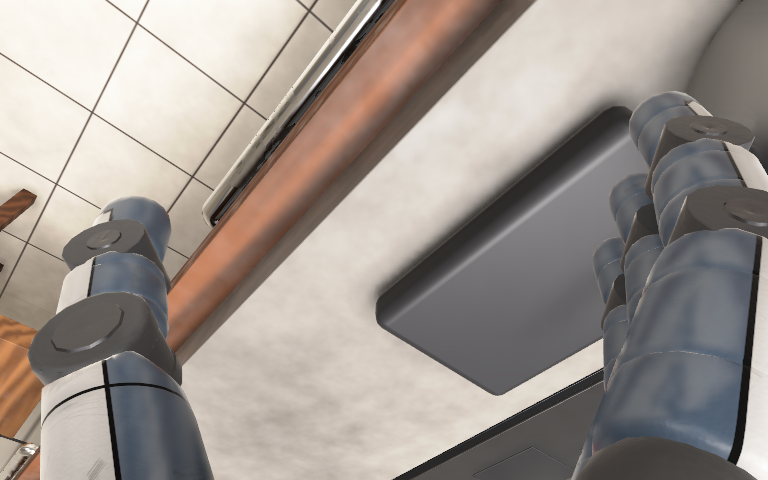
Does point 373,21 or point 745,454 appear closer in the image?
point 745,454

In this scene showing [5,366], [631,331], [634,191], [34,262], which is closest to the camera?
[631,331]

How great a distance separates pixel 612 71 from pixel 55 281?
78.90 inches

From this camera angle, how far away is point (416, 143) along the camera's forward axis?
1.258 ft

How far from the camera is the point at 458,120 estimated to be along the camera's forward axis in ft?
1.217

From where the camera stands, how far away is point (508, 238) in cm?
38.7

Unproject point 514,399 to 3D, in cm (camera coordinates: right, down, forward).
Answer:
(17.6, 21.5, 60.3)

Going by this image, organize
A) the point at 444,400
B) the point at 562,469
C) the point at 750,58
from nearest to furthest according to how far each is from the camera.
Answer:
the point at 750,58 → the point at 444,400 → the point at 562,469

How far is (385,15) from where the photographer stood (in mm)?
432

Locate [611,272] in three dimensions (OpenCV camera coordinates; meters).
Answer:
(0.067, 0.010, 0.132)

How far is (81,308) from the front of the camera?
3.58 inches

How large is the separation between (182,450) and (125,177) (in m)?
1.605

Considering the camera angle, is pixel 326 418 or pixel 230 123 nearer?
pixel 326 418

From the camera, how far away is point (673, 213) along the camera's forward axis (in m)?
0.079

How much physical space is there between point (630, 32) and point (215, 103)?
1.197 meters

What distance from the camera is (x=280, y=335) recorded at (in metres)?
0.531

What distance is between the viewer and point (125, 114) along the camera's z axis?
1.316 metres

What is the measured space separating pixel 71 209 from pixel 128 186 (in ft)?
0.796

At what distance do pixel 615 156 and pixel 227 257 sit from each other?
0.433 metres

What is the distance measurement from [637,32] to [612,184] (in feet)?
0.366

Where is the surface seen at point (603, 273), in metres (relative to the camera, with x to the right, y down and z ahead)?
(0.066, 0.010, 0.135)

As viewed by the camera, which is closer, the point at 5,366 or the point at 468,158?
the point at 468,158

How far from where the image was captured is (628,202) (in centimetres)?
12.0
